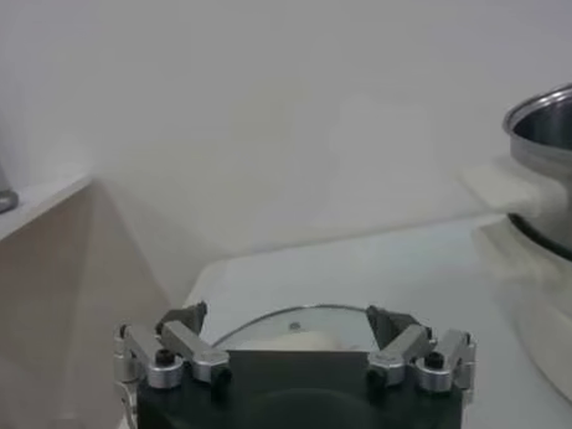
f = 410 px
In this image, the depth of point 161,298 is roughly 0.787 meters.
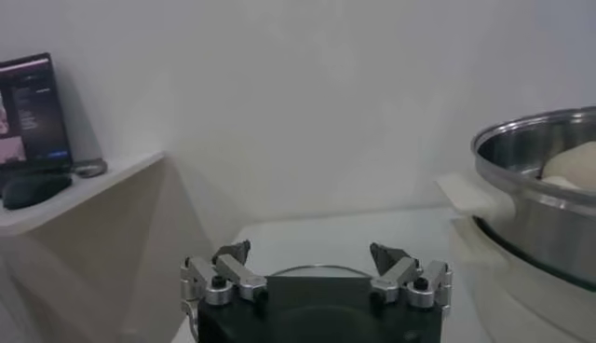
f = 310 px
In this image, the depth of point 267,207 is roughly 0.719 meters.
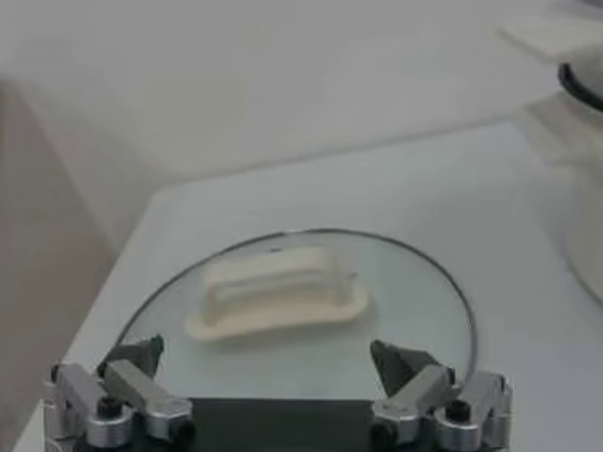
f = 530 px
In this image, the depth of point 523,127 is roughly 0.341 meters.
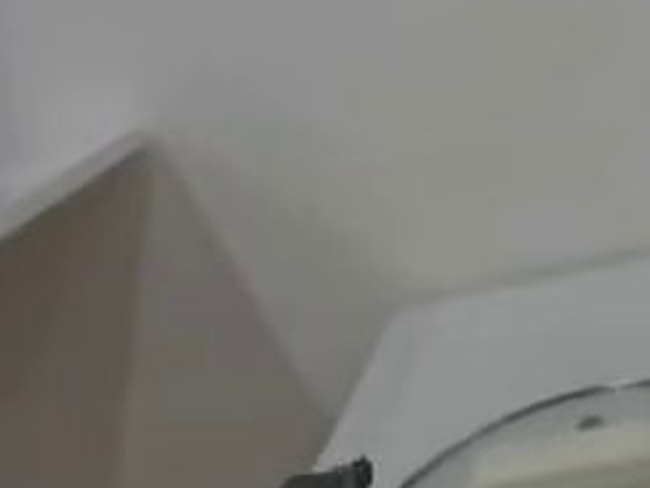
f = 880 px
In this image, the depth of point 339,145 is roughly 0.717 meters.
